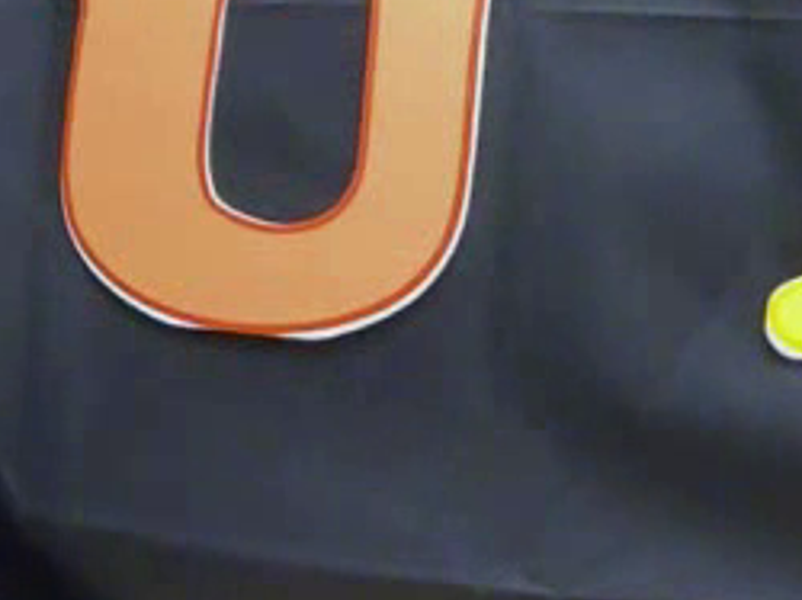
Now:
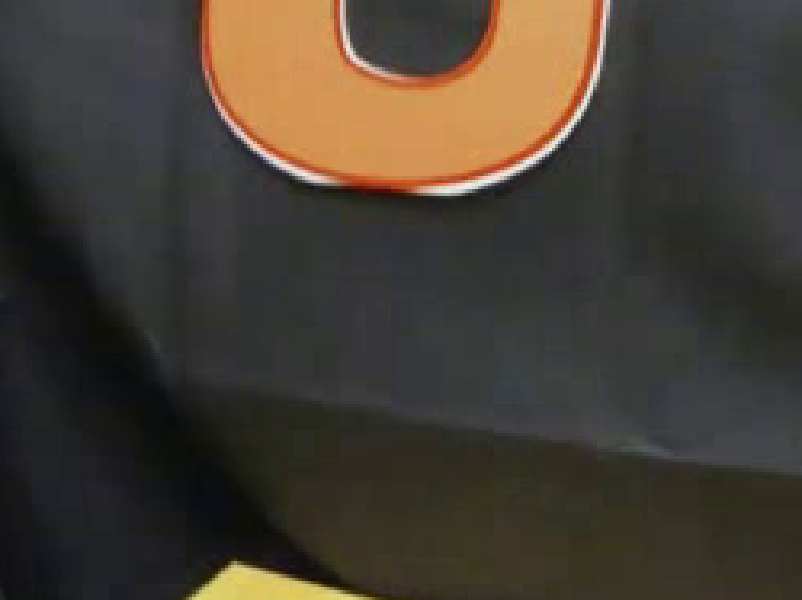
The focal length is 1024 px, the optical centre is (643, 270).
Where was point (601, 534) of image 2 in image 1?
out of view
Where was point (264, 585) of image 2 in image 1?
out of view
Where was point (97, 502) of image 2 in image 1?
out of view
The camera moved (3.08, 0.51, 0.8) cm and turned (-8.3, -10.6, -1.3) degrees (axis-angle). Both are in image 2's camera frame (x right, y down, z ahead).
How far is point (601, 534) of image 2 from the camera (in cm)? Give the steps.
Same point in image 1: out of view, so can't triangulate
Depth ≈ 63.8 cm
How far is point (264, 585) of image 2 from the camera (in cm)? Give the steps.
Same point in image 1: out of view, so can't triangulate
Depth ≈ 70.4 cm
